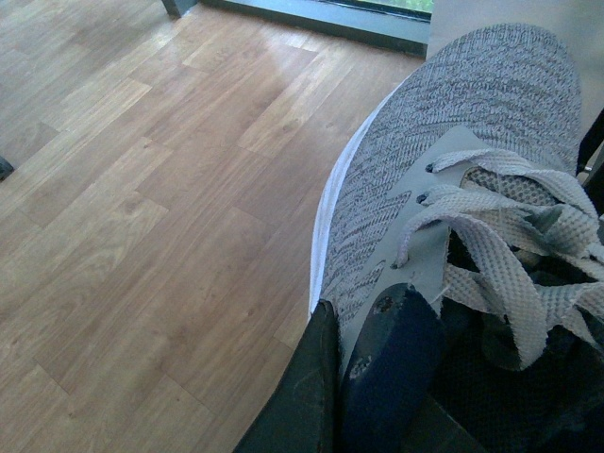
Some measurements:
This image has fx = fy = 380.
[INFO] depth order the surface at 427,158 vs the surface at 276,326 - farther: surface at 276,326
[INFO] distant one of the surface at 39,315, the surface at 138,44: surface at 138,44
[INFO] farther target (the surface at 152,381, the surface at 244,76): surface at 244,76
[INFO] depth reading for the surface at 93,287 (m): 0.708
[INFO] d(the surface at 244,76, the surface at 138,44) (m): 0.458
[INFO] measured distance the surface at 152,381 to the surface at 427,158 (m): 0.613
